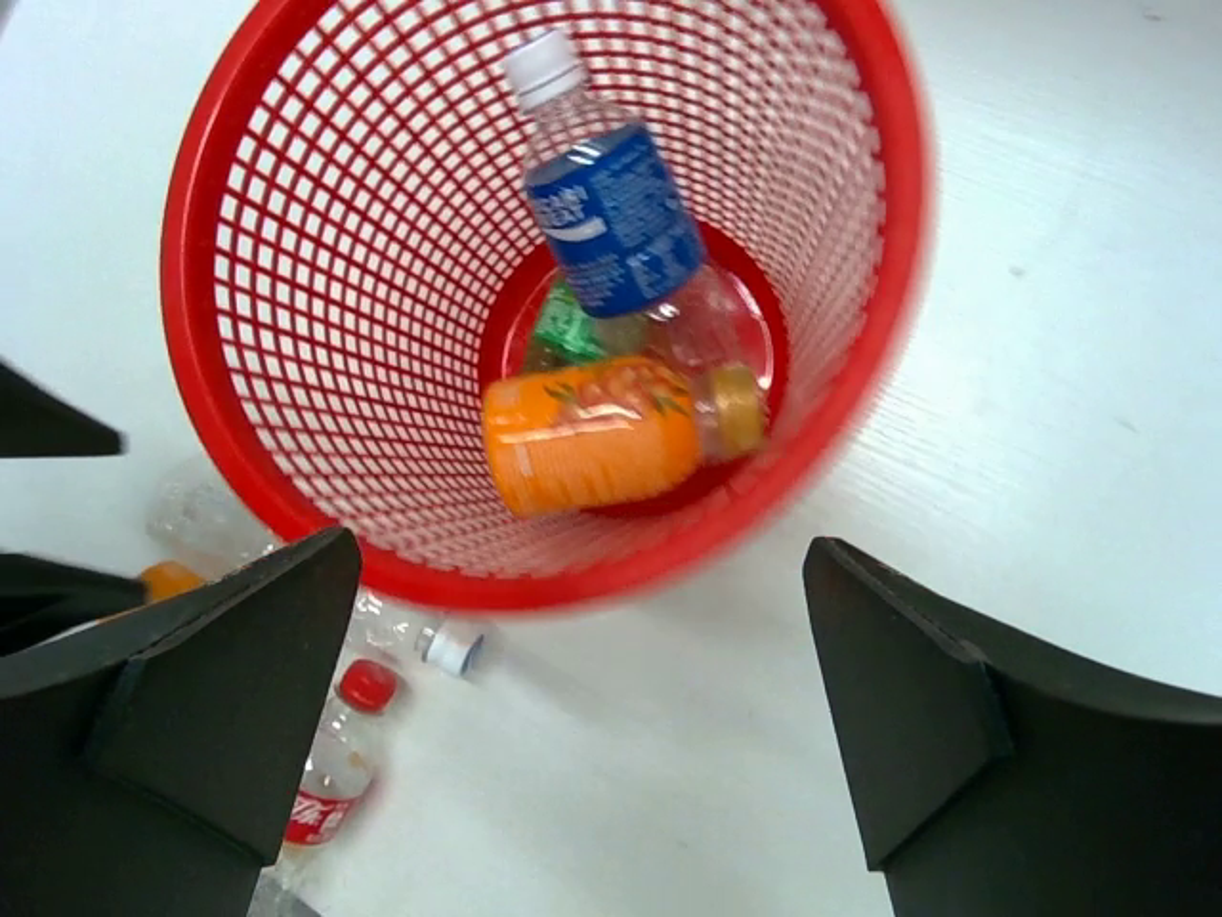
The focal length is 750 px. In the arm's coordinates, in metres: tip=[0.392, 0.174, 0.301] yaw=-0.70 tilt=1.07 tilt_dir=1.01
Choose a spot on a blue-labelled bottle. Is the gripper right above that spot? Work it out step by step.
Blue-labelled bottle: at (611, 218)
Spot straight below the gripper: (648, 568)
Error right in the image ≈ -0.028 m
Error up in the image ≈ 0.145 m
Image right, in the arm's axes = (cos(yaw), sin(yaw)) = (cos(-0.70), sin(-0.70)) = (0.765, -0.644)
Image up, in the arm's axes = (-sin(yaw), cos(yaw)) = (0.644, 0.765)
Move = error right * image right + error up * image up = -0.028 * (0.765, -0.644) + 0.145 * (0.644, 0.765) = (0.072, 0.129) m
Goal = tip + move = (0.392, 0.174) + (0.072, 0.129) = (0.464, 0.303) m
Length of the move = sqrt(0.072^2 + 0.129^2) = 0.148 m
Lined up (within 0.02 m)? 0.148 >= 0.02, so no
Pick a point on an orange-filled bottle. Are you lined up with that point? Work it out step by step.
Orange-filled bottle: at (602, 436)
Spot straight below the gripper: (648, 568)
Error right in the image ≈ -0.037 m
Error up in the image ≈ 0.059 m
Image right, in the arm's axes = (cos(yaw), sin(yaw)) = (cos(-0.70), sin(-0.70)) = (0.765, -0.644)
Image up, in the arm's axes = (-sin(yaw), cos(yaw)) = (0.644, 0.765)
Move = error right * image right + error up * image up = -0.037 * (0.765, -0.644) + 0.059 * (0.644, 0.765) = (0.010, 0.069) m
Goal = tip + move = (0.392, 0.174) + (0.010, 0.069) = (0.402, 0.243) m
Length of the move = sqrt(0.010^2 + 0.069^2) = 0.070 m
Lined up (within 0.02 m)? 0.070 >= 0.02, so no
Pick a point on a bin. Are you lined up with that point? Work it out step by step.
Bin: at (188, 251)
Spot straight below the gripper: (648, 568)
Error right in the image ≈ -0.165 m
Error up in the image ≈ 0.111 m
Image right, in the arm's axes = (cos(yaw), sin(yaw)) = (cos(-0.70), sin(-0.70)) = (0.765, -0.644)
Image up, in the arm's axes = (-sin(yaw), cos(yaw)) = (0.644, 0.765)
Move = error right * image right + error up * image up = -0.165 * (0.765, -0.644) + 0.111 * (0.644, 0.765) = (-0.055, 0.191) m
Goal = tip + move = (0.392, 0.174) + (-0.055, 0.191) = (0.337, 0.365) m
Length of the move = sqrt((-0.055)^2 + 0.191^2) = 0.199 m
Lined up (within 0.02 m)? 0.199 >= 0.02, so no
